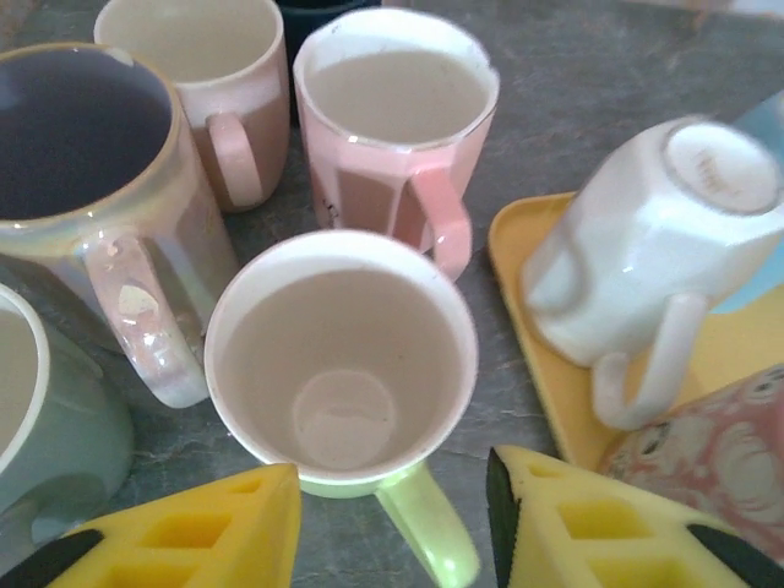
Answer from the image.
**An arrow in the image starts at the white mug located at (676, 221) and ends at the pink mug located at (396, 86). Ignoring vertical movement, which way does it point, left or right? Answer in JSON.**
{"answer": "left"}

**To set a cup at the far right of the pair in the image, next to which object should it go, the white mug located at (676, 221) or the pink mug located at (396, 86)? Answer in JSON.**
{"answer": "the white mug"}

